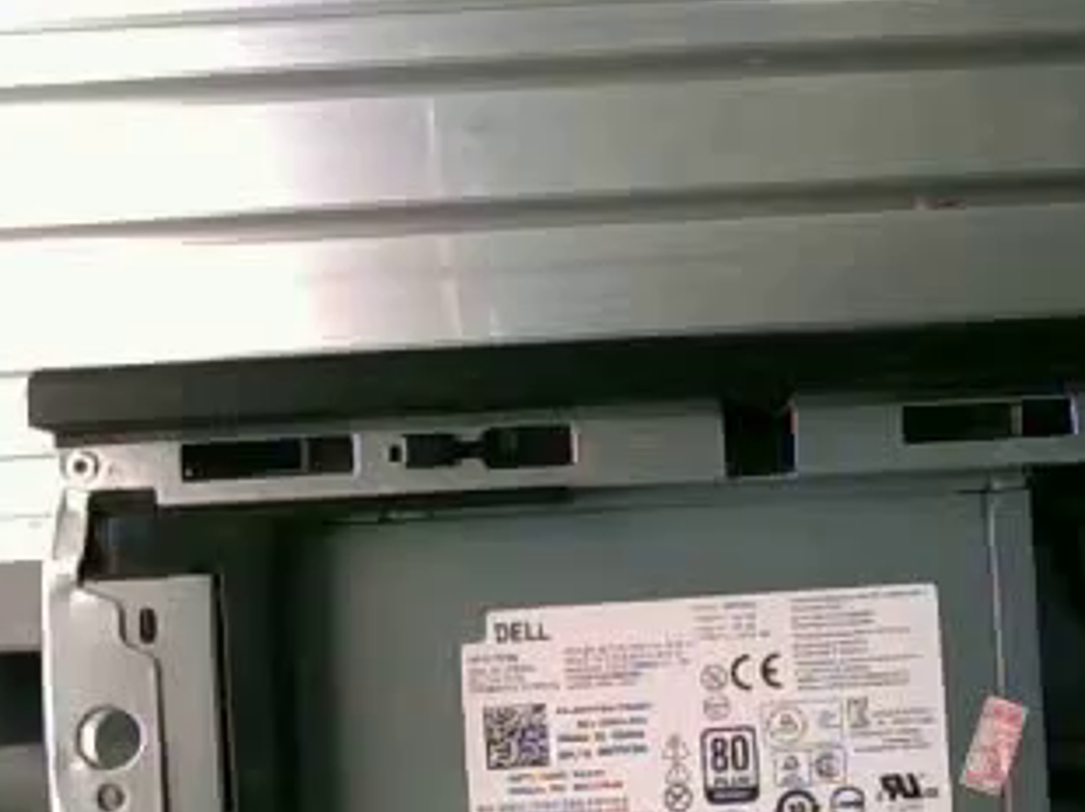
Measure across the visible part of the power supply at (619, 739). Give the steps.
Real size ≈ 12.2 cm
Edges: (276, 755), (1038, 721)
Size in pixels = √((1038 − 276)² + (755 − 721)²) = 763 px
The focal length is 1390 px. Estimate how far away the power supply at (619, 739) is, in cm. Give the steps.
Depth = focal length × real size ÷ size in pixels = 1390 × 12.2 ÷ 763 = 22.2 cm
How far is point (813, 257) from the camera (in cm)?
38.4
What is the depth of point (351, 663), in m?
0.222
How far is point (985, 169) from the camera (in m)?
0.385
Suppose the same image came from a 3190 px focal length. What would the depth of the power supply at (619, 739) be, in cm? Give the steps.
Depth = focal length × real size ÷ size in pixels = 3190 × 12.2 ÷ 763 = 51.0 cm
